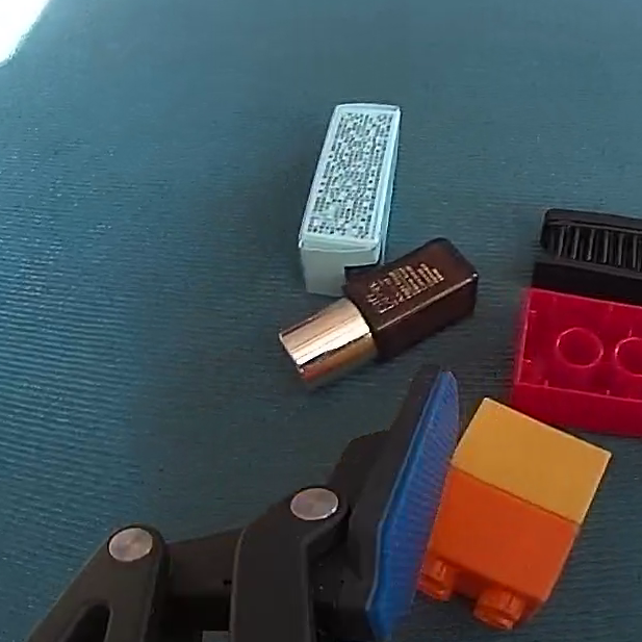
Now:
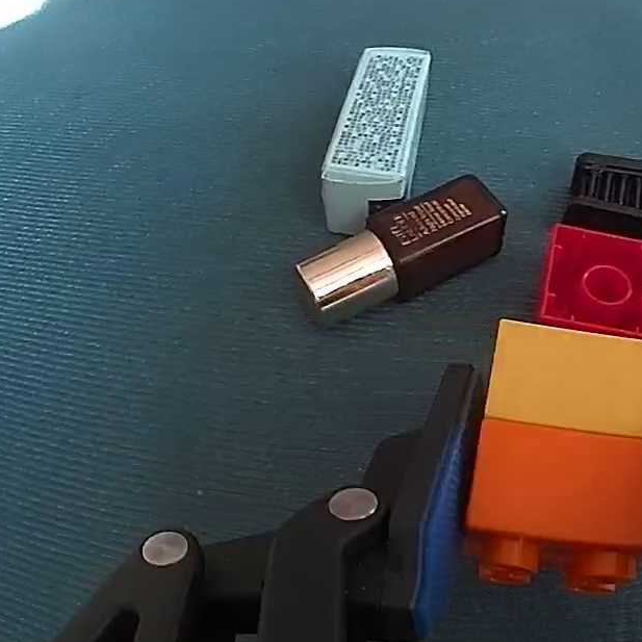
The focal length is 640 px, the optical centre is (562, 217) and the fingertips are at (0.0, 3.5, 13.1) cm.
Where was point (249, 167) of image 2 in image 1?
[227, 227]
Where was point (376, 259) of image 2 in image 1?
[354, 326]
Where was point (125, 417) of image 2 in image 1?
[122, 482]
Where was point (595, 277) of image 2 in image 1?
[567, 340]
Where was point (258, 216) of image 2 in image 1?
[238, 279]
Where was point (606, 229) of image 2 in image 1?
[576, 290]
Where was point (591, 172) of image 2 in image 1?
[559, 228]
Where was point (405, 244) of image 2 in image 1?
[381, 311]
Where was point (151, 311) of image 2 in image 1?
[140, 376]
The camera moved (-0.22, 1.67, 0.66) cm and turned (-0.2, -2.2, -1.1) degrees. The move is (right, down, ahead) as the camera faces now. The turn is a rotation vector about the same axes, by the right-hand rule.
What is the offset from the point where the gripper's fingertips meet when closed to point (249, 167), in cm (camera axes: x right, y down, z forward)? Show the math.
In image 1: (227, 227)
Lens distortion: too large to triangulate
Depth by eye ≈ 19.0 cm
Right of the camera ≈ -10.2 cm
Down from the camera ≈ -1.6 cm
From the fingertips = (right, down, depth) − fingertips = (-10.2, -1.6, 19.0) − (0.0, 3.5, 13.1) = (-10.2, -5.1, 5.9) cm
Would the fingertips close on that exact spot? no
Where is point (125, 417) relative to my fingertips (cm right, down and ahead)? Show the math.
In image 1: (122, 482)
Lens distortion: too large to triangulate
Depth by eye ≈ 12.3 cm
Right of the camera ≈ -10.6 cm
Down from the camera ≈ 4.9 cm
From the fingertips = (right, down, depth) − fingertips = (-10.6, 4.9, 12.3) − (0.0, 3.5, 13.1) = (-10.6, 1.4, -0.8) cm
Would the fingertips close on that exact spot? no
